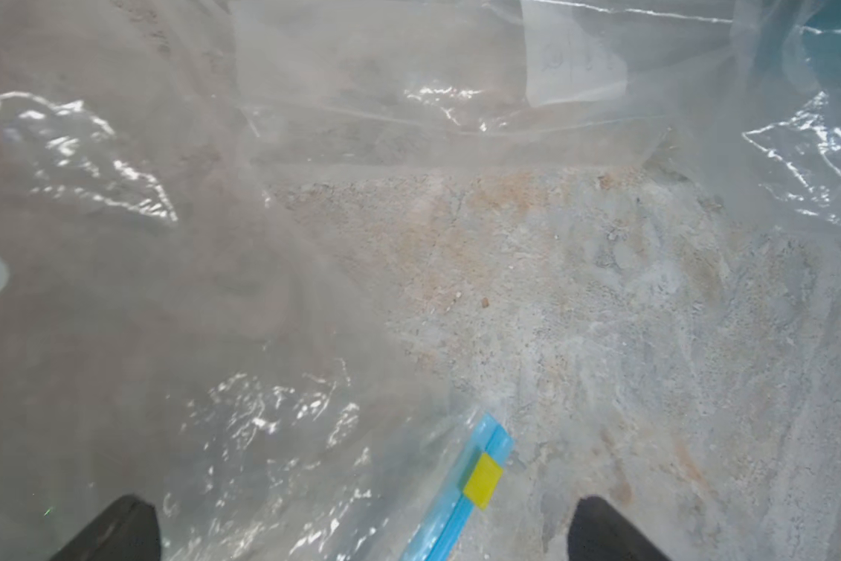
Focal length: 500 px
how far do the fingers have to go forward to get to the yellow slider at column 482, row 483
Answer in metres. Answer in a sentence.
The remaining forward travel before the fingers are even with the yellow slider at column 482, row 483 is 0.050 m.
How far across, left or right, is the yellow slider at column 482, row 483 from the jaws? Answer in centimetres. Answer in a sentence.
The side offset from the fingertips to the yellow slider at column 482, row 483 works out to 3.8 cm right.
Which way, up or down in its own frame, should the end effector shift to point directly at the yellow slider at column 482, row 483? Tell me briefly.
The gripper should go down.
